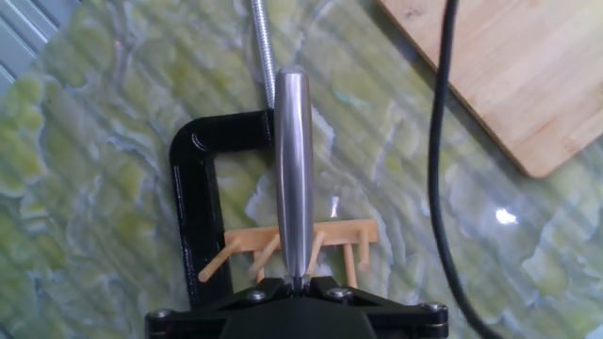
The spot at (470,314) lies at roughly 0.425 meters from the camera.
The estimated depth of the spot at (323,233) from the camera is 0.418 meters.
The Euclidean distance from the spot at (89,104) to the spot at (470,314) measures 0.449 meters.
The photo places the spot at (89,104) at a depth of 0.456 meters.
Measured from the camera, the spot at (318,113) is 0.425 meters away.
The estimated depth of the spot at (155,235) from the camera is 0.462 meters.
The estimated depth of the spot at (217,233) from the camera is 0.436 meters.
